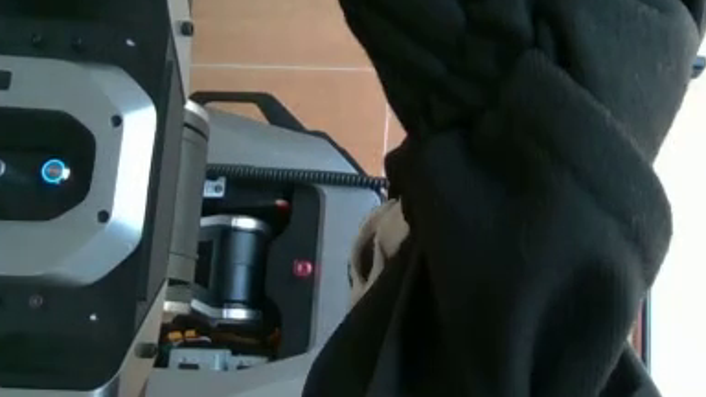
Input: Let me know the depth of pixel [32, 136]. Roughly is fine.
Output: 41 cm
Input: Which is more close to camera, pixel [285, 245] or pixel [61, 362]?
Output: Pixel [61, 362]
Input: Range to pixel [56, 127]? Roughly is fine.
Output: 41 cm
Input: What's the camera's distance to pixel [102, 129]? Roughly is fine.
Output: 40 cm
